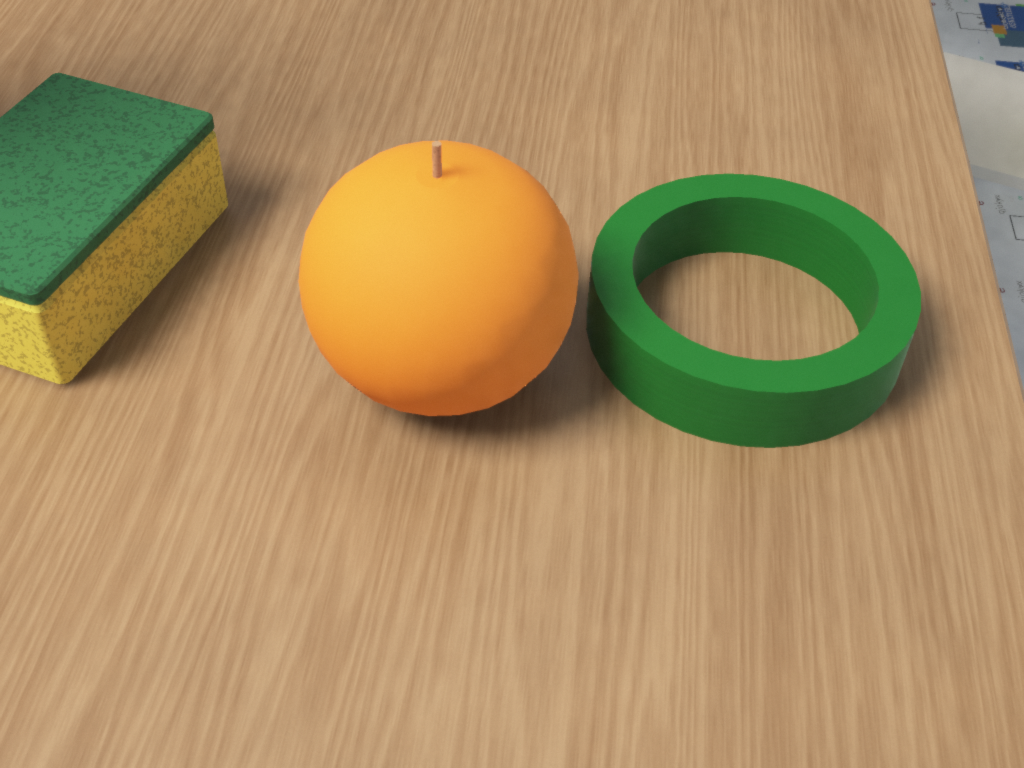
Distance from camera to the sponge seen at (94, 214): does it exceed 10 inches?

yes

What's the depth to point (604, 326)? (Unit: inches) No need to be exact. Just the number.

15

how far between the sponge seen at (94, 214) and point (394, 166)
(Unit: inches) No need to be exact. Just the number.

4

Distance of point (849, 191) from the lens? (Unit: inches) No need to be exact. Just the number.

18

